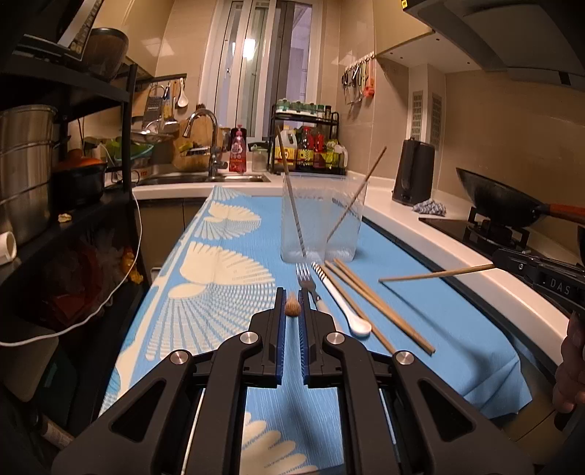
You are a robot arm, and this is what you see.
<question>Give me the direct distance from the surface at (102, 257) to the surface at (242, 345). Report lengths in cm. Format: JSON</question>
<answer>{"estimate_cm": 89.4}</answer>
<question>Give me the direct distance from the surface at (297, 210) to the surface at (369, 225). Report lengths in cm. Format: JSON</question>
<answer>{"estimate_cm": 36.0}</answer>
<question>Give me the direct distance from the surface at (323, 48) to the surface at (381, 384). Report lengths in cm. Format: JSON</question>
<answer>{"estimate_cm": 171.5}</answer>
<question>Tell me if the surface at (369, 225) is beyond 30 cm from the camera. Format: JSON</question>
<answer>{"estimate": true}</answer>
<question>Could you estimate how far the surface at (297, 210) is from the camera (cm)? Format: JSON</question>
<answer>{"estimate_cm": 37.3}</answer>
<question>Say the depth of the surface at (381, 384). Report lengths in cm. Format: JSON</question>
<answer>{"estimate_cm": 6.2}</answer>
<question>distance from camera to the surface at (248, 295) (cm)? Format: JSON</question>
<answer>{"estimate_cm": 30.1}</answer>
